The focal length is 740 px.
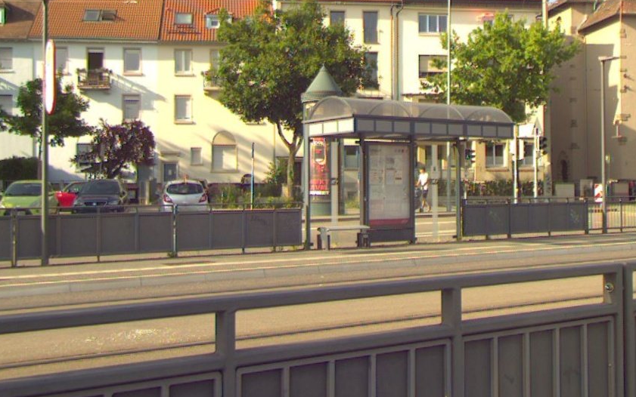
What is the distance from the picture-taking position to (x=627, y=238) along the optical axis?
16.6 meters

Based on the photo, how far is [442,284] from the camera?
10687mm

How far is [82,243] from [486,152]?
38879 millimetres

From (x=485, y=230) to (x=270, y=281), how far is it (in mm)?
8087

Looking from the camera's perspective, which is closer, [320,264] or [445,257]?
[320,264]

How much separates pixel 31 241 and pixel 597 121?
48.8m

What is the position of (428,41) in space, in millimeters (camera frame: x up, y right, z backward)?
(10149, 7409, -49619)

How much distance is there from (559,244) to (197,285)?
8212 mm

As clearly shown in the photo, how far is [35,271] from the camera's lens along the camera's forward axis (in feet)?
34.9

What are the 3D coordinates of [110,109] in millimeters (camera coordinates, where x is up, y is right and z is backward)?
(5455, -13343, -47262)

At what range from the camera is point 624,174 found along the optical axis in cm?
4525

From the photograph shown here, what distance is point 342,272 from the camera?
39.4 feet

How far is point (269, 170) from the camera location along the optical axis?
42689mm

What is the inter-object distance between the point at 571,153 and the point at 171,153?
29841mm

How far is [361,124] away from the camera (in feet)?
46.5

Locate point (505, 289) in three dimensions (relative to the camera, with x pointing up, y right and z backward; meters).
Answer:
(-1.16, 2.50, -10.05)

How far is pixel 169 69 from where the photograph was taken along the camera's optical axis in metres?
47.7

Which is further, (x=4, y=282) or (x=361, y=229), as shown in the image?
(x=361, y=229)

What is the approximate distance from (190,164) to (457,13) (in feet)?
66.8

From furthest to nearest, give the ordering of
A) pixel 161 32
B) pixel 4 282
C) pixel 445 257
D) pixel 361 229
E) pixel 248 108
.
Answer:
pixel 161 32 > pixel 248 108 > pixel 361 229 > pixel 445 257 > pixel 4 282

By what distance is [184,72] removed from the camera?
4778cm

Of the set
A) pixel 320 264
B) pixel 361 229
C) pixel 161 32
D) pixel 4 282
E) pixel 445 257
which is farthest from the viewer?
pixel 161 32

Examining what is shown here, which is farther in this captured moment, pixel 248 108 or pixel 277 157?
pixel 277 157
